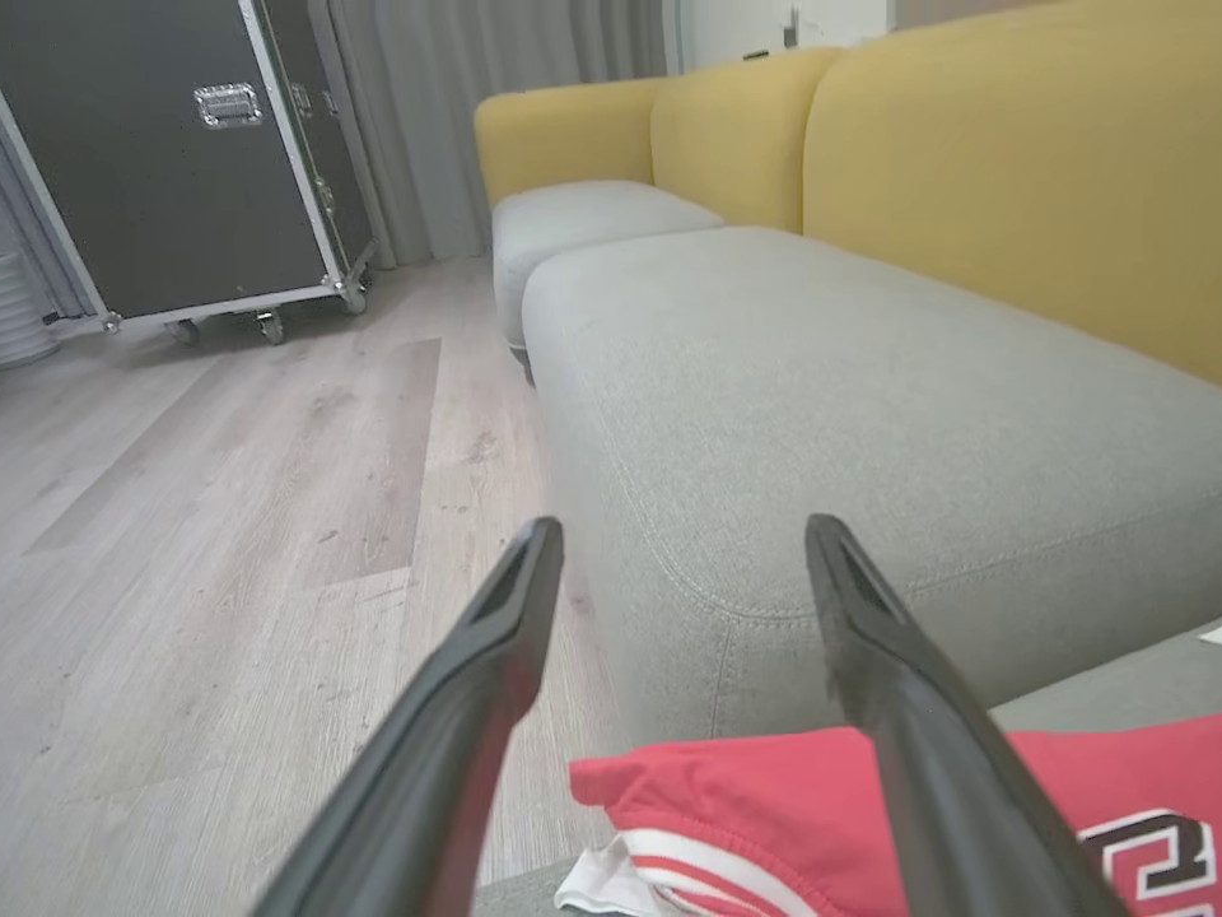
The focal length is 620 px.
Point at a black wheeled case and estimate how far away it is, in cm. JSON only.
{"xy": [158, 153], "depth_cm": 164.3}
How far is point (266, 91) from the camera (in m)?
1.658
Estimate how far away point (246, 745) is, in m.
0.696
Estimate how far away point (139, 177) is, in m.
1.652
